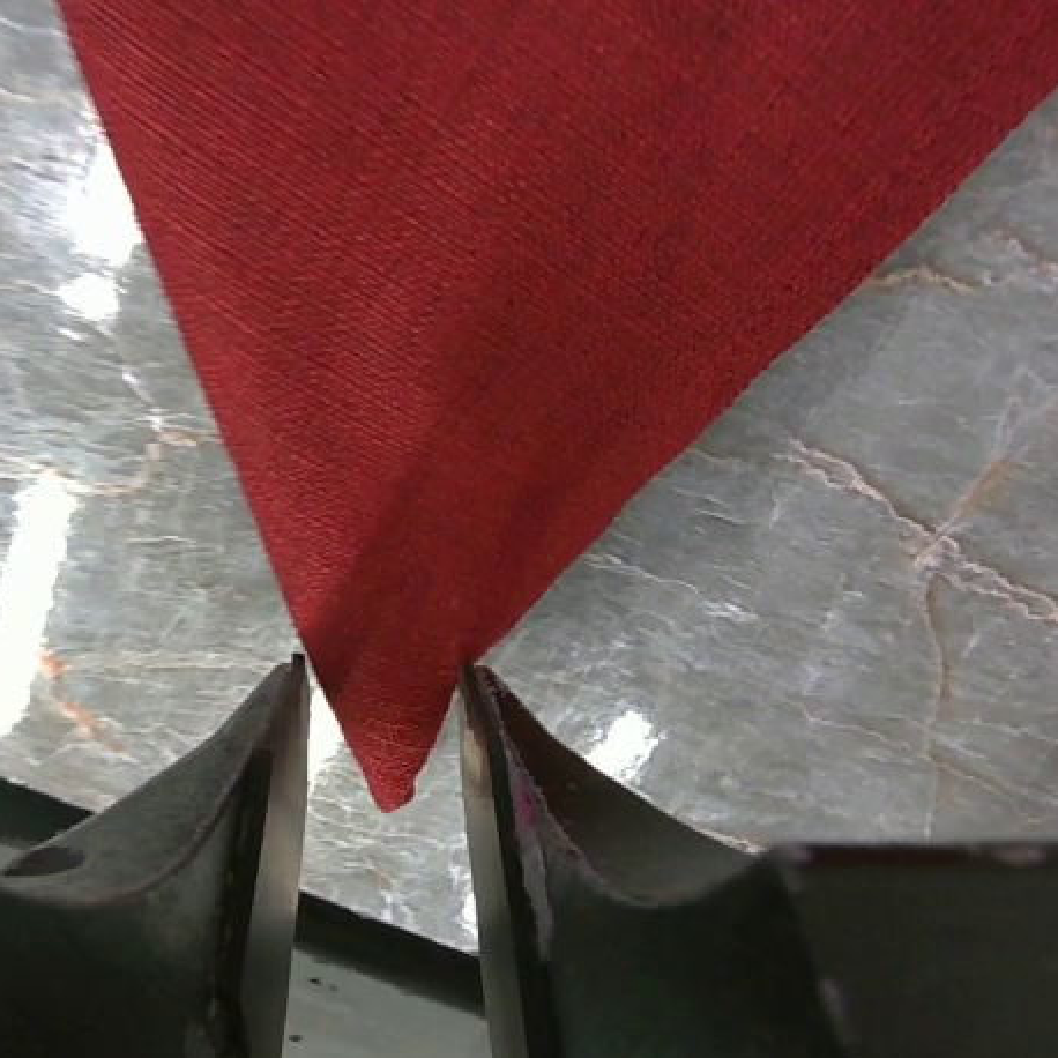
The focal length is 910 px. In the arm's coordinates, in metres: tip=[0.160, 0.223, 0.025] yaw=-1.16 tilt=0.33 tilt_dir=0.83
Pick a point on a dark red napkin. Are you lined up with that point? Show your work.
Dark red napkin: pixel (483, 248)
Spot straight below the gripper: (391, 646)
Error right in the image ≈ 0.012 m
Error up in the image ≈ 0.068 m
Image right, in the arm's axes = (cos(yaw), sin(yaw)) = (cos(-1.16), sin(-1.16)) = (0.399, -0.917)
Image up, in the arm's axes = (-sin(yaw), cos(yaw)) = (0.917, 0.399)
Move = error right × image right + error up × image up = 0.012 × (0.399, -0.917) + 0.068 × (0.917, 0.399) = (0.067, 0.016) m
New position = tip + move = (0.160, 0.223) + (0.067, 0.016) = (0.227, 0.239) m
Length of the move = √(0.067² + 0.016²) = 0.069 m
Lined up (within 0.02 m)? 0.069 ≥ 0.02, so no
